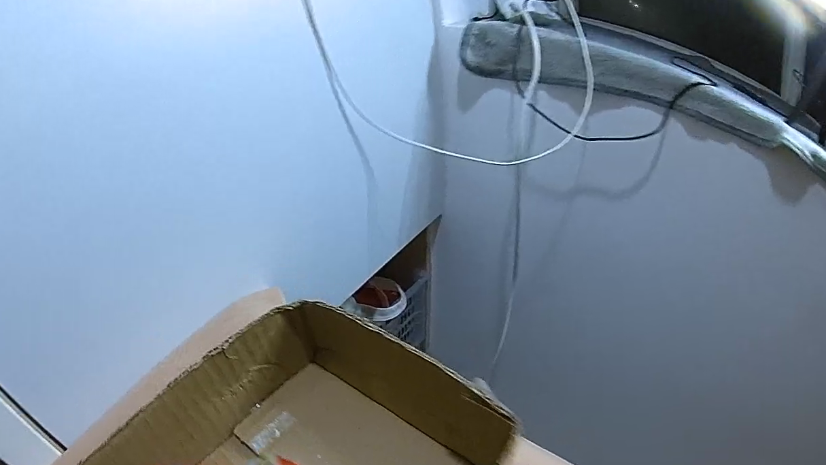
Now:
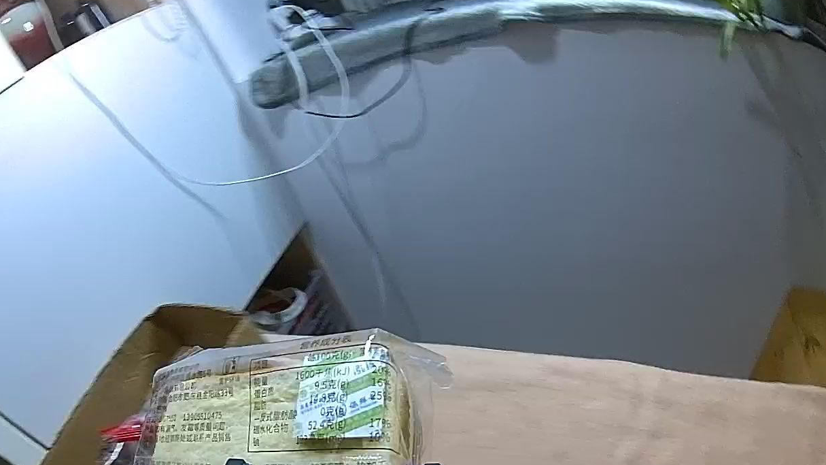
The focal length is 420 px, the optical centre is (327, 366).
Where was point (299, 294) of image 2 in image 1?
[401, 294]
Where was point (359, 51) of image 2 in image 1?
[618, 72]
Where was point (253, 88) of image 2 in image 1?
[464, 40]
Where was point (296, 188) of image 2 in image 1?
[449, 176]
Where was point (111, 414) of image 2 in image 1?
[174, 446]
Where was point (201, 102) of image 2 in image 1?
[401, 26]
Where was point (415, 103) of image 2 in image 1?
[646, 161]
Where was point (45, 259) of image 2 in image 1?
[129, 143]
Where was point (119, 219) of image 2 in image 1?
[257, 126]
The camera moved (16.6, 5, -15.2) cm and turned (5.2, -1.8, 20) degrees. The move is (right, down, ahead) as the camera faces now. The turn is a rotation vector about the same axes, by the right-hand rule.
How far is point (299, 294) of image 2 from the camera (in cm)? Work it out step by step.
Same point in image 1: (401, 294)
Lens distortion: small
Corrected for the turn = (401, 294) rotated by (-5.2, 1.8, -20) degrees = (391, 309)
Disparity in x = 391 − 299 = 92 px
Pixels from centre = 391 − 327 = 64 px
Depth = (focal length × move right − pixels from centre × move ahead) / disparity = (420 × 16.6 − 64 × (-15.2)) / 92 = (6972 − (-972.8)) / 92 = 7944.8 / 92 = 86.4 cm
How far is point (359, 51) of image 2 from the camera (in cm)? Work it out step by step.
Same point in image 1: (618, 72)
Lens distortion: too large to triangulate
Depth ≈ 47.7 cm
